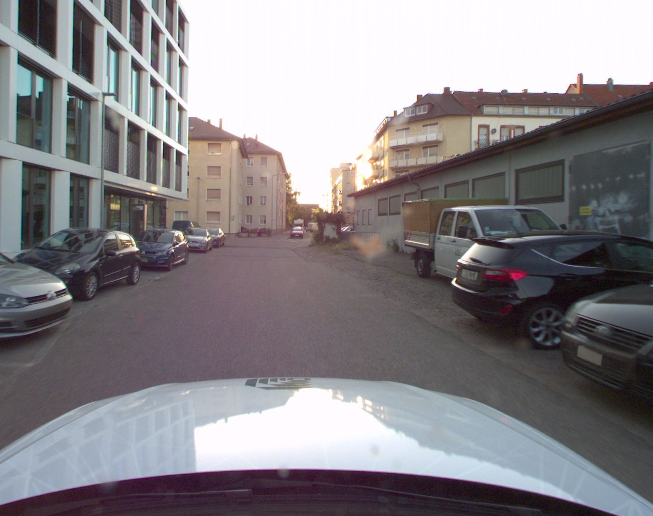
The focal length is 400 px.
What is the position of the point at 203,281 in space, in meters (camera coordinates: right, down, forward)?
(-3.63, 0.66, 11.40)

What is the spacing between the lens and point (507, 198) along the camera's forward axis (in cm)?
1096

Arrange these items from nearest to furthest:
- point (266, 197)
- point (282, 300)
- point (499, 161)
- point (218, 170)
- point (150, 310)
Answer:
point (150, 310) < point (282, 300) < point (499, 161) < point (218, 170) < point (266, 197)

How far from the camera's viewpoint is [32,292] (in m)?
4.93

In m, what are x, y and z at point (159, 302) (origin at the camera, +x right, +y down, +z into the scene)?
(-3.52, 0.91, 8.07)

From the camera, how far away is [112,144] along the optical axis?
1792 centimetres

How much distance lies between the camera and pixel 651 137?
27.8 feet

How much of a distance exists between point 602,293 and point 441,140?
5073 cm

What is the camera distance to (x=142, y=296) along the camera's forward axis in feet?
28.7

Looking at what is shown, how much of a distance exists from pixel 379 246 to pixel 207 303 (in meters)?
18.1

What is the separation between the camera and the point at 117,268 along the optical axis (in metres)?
9.33

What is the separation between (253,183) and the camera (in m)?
64.0

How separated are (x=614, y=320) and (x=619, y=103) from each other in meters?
6.61

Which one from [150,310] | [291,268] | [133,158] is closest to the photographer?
[150,310]

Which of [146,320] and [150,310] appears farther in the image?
[150,310]

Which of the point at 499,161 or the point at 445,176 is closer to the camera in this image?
the point at 499,161

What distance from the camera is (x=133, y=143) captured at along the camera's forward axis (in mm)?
20405

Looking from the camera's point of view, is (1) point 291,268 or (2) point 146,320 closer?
(2) point 146,320

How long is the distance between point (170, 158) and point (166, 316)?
2280cm

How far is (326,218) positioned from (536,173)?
66.8 feet

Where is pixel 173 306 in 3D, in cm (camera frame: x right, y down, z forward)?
(-305, 95, 768)

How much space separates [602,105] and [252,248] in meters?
23.8

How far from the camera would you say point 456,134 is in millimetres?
51218
